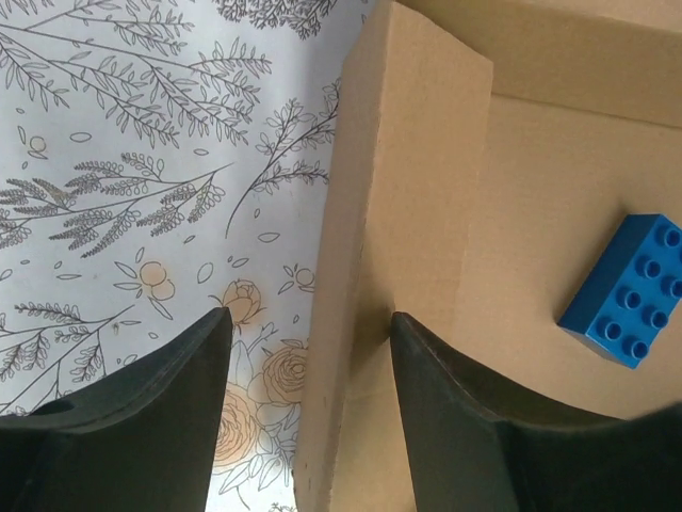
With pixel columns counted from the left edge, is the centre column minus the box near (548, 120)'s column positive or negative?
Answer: negative
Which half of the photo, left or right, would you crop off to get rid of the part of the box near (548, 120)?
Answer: right
